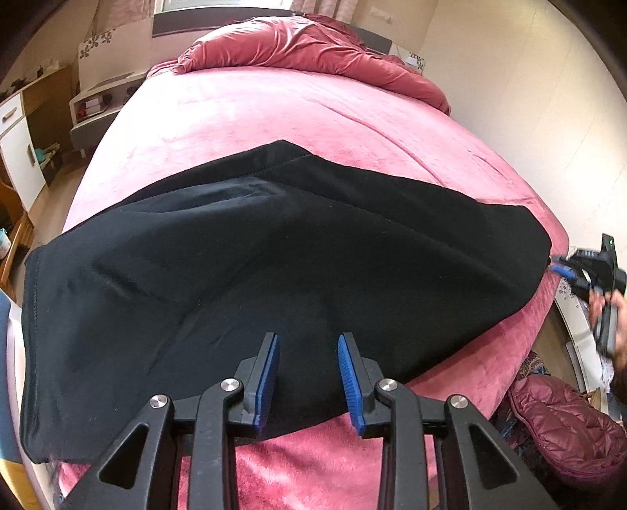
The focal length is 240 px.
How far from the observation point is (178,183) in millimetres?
198

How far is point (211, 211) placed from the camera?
0.181 m

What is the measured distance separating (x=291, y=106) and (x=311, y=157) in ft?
0.939

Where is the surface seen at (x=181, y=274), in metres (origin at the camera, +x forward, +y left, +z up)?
(0.156, 0.090, -0.002)

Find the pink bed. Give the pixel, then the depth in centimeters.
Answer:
[274, 113], 36.6 centimeters

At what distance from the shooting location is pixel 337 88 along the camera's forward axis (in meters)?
0.627

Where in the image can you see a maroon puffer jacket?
(568, 423)

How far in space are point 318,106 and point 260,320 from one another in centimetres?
48.9

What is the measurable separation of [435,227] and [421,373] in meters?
0.166

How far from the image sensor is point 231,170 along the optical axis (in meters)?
0.215

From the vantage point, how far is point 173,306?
144 millimetres

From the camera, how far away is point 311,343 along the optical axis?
15.0 centimetres

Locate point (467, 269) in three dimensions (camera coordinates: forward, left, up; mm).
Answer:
(221, -173, 3)

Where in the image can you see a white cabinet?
(19, 149)

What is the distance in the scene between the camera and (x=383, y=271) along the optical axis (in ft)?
0.641

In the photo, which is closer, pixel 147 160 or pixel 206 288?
pixel 206 288

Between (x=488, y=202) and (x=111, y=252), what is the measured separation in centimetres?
59.1

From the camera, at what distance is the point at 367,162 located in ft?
1.031

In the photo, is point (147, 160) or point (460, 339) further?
point (147, 160)

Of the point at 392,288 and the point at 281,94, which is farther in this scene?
the point at 281,94

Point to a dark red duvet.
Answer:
(313, 51)
